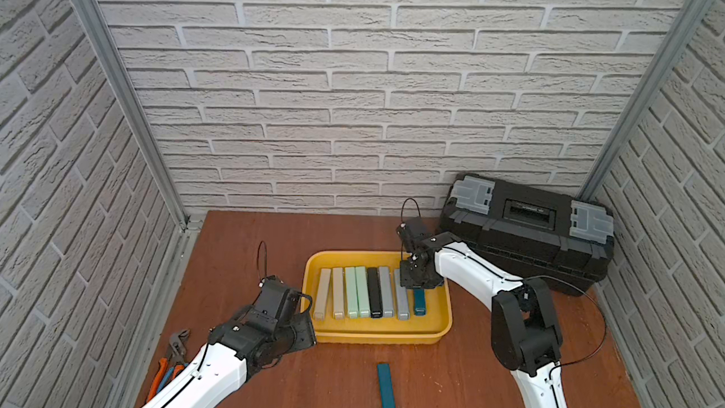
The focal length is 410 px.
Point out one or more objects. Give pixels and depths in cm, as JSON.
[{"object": "beige folding pruner outer", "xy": [324, 278], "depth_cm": 105.7}, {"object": "black folding pruner", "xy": [372, 276], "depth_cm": 106.2}]
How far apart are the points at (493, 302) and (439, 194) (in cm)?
63.5
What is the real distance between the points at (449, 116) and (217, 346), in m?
0.783
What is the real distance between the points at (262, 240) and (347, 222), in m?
0.258
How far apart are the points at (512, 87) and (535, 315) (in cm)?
58.1
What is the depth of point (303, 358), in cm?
94.7
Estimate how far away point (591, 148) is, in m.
1.083
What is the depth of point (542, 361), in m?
0.643
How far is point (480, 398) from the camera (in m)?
0.894
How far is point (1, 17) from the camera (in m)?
0.619
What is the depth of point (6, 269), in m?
0.637
